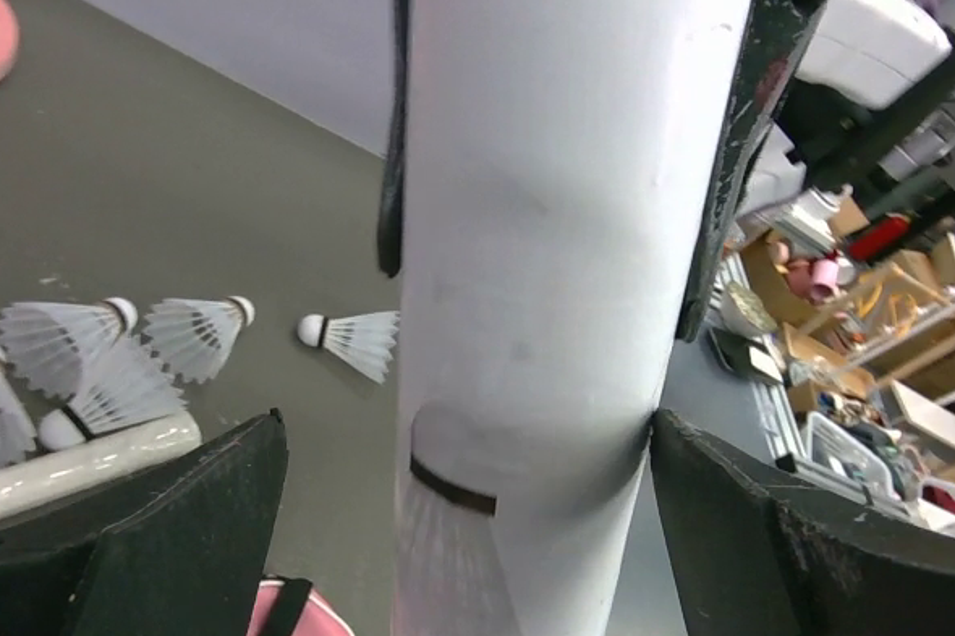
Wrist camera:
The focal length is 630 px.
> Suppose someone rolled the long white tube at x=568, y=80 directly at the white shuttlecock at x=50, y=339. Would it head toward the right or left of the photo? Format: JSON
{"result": "left"}
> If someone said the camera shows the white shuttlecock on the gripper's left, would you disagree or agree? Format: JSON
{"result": "agree"}
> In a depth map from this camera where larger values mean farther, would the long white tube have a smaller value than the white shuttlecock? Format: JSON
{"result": "yes"}
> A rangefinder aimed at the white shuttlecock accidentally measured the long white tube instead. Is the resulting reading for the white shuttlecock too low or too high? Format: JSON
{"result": "too low"}
